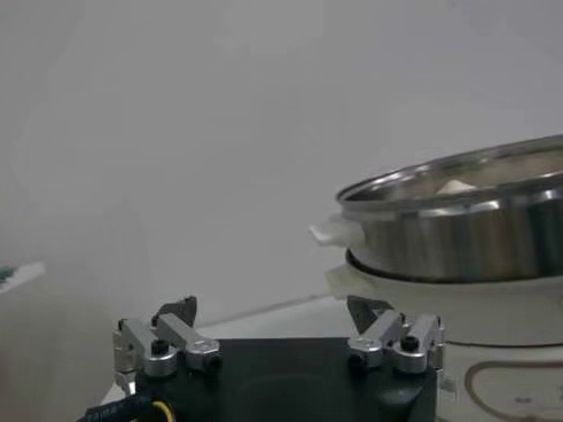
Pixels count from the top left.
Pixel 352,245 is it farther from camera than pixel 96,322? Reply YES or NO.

NO

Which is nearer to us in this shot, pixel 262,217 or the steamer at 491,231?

the steamer at 491,231

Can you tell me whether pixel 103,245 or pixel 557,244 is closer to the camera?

pixel 557,244

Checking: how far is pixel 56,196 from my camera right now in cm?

69.0 centimeters

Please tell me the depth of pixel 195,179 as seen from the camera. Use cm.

70.0 centimeters

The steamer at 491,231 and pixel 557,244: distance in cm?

4.4 centimeters

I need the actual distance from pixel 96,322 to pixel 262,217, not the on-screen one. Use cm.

39.6 centimeters

